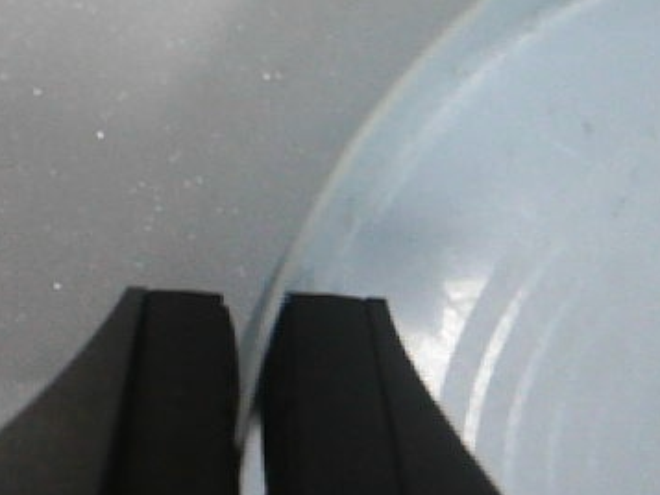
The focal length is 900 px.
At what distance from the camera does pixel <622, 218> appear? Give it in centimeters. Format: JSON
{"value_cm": 14.4}

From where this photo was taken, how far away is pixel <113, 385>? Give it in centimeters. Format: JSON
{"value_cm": 9.1}

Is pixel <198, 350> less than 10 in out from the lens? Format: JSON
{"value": true}

